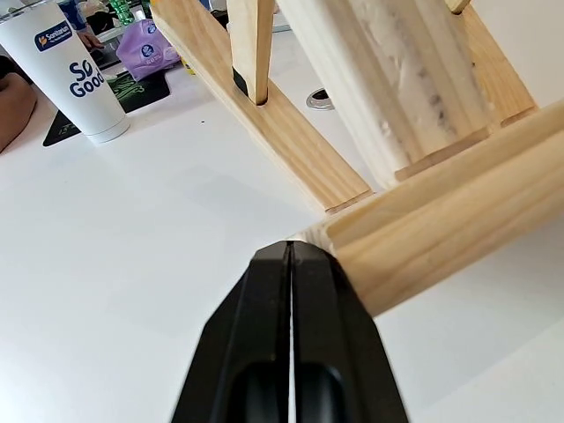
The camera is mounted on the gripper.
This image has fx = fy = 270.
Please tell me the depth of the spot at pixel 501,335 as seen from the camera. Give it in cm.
14.3

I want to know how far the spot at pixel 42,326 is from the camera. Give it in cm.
21.3

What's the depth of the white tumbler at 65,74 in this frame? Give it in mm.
348

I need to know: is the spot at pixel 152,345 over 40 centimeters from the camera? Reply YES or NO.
NO

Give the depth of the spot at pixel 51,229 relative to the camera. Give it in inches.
11.7

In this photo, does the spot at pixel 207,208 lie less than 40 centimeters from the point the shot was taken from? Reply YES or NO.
YES

